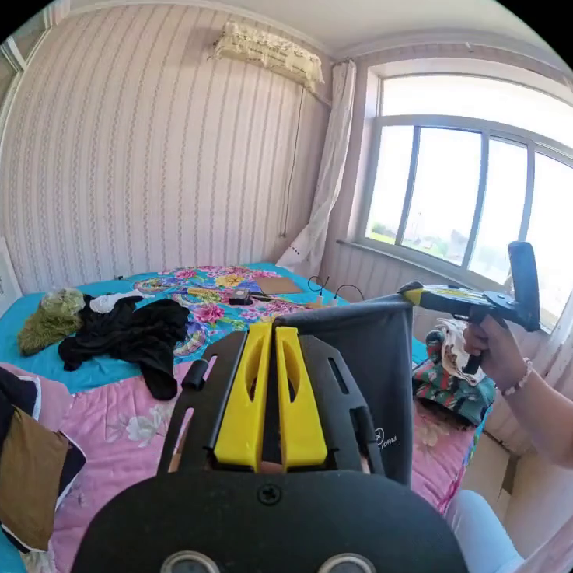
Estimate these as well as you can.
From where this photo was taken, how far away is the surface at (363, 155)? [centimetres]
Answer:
Around 210 centimetres
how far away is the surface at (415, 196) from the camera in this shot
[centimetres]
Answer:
Around 189 centimetres
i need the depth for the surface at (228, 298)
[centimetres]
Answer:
Around 141 centimetres
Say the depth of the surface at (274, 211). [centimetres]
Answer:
Around 229 centimetres
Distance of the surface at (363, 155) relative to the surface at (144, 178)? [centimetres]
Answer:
Around 213 centimetres
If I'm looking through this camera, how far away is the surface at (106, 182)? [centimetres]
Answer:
Around 128 centimetres
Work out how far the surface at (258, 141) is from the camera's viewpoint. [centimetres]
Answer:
Around 192 centimetres
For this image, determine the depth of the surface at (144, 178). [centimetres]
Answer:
Around 146 centimetres
